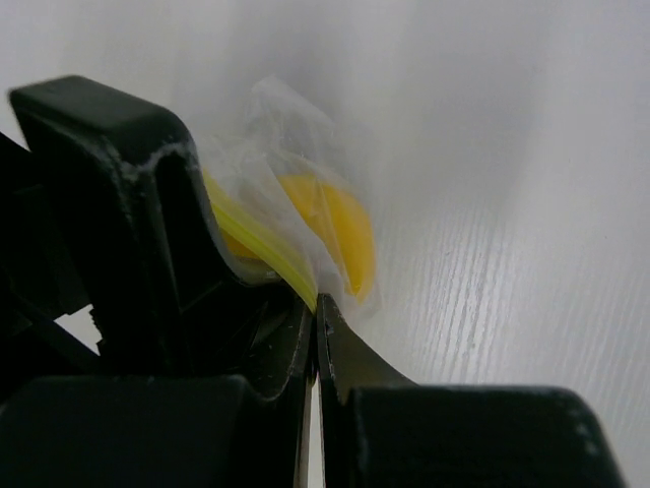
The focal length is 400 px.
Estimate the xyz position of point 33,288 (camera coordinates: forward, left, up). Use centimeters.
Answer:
(12.8, 9.5, -1.3)

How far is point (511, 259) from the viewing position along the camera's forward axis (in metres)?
0.20

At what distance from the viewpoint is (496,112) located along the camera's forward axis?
0.20m

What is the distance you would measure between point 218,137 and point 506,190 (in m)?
0.15

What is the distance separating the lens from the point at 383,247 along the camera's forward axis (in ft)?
0.69

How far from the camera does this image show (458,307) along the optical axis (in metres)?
0.21

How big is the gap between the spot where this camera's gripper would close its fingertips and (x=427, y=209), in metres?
0.09

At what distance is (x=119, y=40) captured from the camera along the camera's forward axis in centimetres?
21.6

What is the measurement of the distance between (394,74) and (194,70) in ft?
0.35

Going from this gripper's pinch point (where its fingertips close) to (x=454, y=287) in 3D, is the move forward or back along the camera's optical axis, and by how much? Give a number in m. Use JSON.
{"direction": "forward", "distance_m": 0.058}

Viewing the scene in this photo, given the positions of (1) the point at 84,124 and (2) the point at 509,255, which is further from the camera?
(2) the point at 509,255

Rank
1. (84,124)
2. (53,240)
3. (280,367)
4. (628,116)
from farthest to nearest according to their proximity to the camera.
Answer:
(628,116), (53,240), (280,367), (84,124)

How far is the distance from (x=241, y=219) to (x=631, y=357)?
0.21 meters

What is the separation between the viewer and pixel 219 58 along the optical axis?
0.21 m

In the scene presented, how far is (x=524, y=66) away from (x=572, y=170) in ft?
0.19

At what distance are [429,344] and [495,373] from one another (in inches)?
1.48

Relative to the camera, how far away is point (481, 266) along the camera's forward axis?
205 mm

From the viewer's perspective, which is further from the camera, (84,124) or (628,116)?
(628,116)

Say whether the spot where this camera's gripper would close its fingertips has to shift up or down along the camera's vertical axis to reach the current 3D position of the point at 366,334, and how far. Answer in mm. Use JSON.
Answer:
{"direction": "down", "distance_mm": 27}

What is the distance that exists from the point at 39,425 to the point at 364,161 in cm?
19.1

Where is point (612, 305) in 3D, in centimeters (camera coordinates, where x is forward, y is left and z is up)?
(20.0, -14.6, -2.9)

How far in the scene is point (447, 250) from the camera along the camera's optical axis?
0.21 m

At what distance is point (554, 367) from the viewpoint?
8.04 inches

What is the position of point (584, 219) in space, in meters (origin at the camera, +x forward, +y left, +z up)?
(0.198, -0.131, 0.014)

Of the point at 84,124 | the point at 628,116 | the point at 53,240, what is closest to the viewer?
the point at 84,124

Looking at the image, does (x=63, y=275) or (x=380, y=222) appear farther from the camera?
(x=380, y=222)

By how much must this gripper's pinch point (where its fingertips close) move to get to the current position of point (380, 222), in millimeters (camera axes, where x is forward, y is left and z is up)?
(59, -33, 33)
